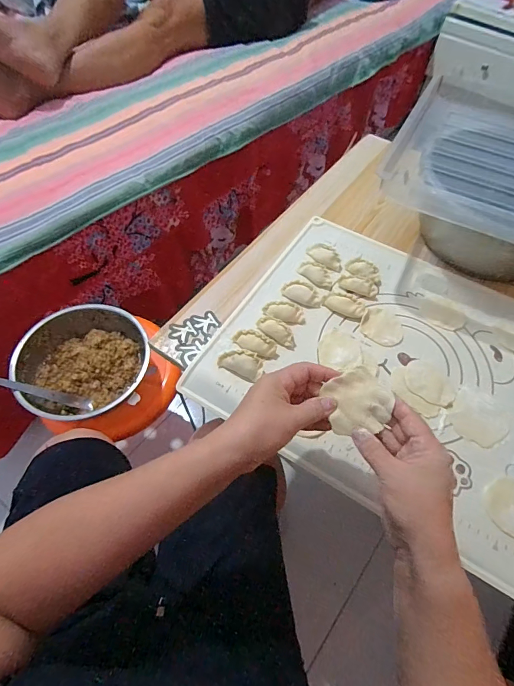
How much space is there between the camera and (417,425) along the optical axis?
0.328 metres

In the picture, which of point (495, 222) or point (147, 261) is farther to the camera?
point (147, 261)

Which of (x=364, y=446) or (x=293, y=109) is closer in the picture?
(x=364, y=446)

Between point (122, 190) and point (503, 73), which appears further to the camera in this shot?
point (503, 73)

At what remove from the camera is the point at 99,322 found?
2.390 ft

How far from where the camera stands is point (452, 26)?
1.440 metres

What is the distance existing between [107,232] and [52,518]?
647 mm

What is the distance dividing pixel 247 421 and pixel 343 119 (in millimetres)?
1300

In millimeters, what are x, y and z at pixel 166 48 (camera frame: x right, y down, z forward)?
(-245, -796, 1003)

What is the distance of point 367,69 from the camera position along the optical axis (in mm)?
1217

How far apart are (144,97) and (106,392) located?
746mm

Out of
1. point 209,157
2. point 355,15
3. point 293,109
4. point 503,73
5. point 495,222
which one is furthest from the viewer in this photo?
point 503,73

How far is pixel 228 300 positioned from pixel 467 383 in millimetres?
346

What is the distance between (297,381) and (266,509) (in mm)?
220

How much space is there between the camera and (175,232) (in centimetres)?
93.8

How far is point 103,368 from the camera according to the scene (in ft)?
2.259

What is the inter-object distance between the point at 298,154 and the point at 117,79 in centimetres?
55.3

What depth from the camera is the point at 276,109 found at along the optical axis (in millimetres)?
1009

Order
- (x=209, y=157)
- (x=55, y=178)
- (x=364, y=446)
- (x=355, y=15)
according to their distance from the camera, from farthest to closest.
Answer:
(x=355, y=15) > (x=209, y=157) > (x=55, y=178) > (x=364, y=446)

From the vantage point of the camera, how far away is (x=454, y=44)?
1460mm

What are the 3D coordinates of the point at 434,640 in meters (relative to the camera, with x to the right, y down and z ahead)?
(0.136, 0.227, 0.284)

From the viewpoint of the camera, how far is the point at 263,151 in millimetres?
1050

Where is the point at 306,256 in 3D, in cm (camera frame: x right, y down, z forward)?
(8.2, -14.2, 60.9)
